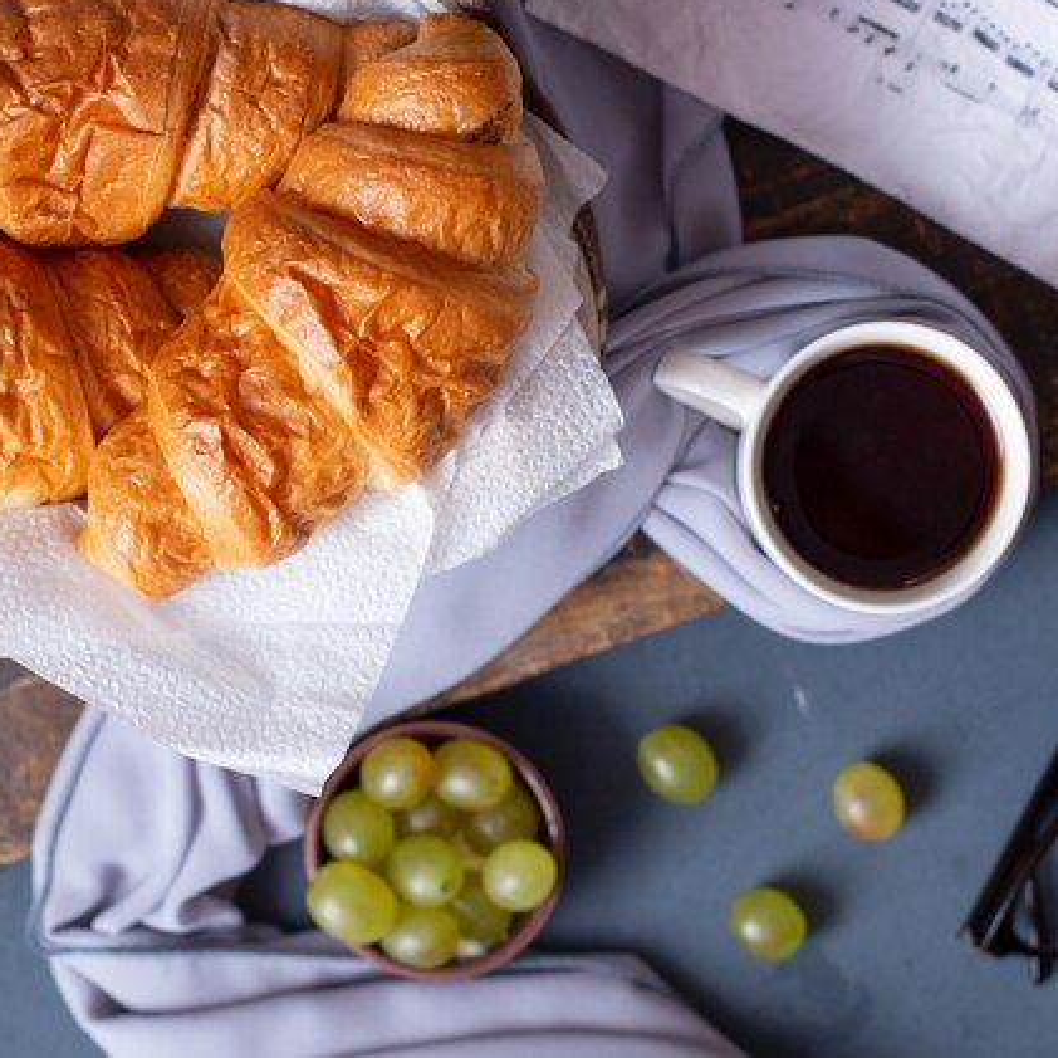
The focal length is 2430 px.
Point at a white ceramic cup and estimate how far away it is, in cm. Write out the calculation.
Pixel: (765, 403)
Edges: (659, 368), (1021, 523)
Apparent size = √((1021 − 659)² + (523 − 368)²) = 394 px
Actual size ≈ 9.4 cm
Depth = focal length × actual size ÷ apparent size = 2430 × 9.4 ÷ 394 = 58.0 cm
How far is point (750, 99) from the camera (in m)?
0.633
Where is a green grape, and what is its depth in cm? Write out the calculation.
Pixel: (350, 903)
Edges: (310, 880), (395, 923)
Apparent size = √((395 − 310)² + (923 − 880)²) = 95 px
Actual size ≈ 2.5 cm
Depth = focal length × actual size ÷ apparent size = 2430 × 2.5 ÷ 95 = 63.9 cm
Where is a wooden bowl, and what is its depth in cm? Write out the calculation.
Pixel: (546, 835)
Edges: (373, 732), (523, 948)
Apparent size = √((523 − 373)² + (948 − 732)²) = 263 px
Actual size ≈ 7.1 cm
Depth = focal length × actual size ÷ apparent size = 2430 × 7.1 ÷ 263 = 65.6 cm
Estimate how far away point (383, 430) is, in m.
0.520
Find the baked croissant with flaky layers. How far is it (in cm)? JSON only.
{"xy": [51, 109], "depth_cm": 52.9}
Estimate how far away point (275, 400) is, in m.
0.522
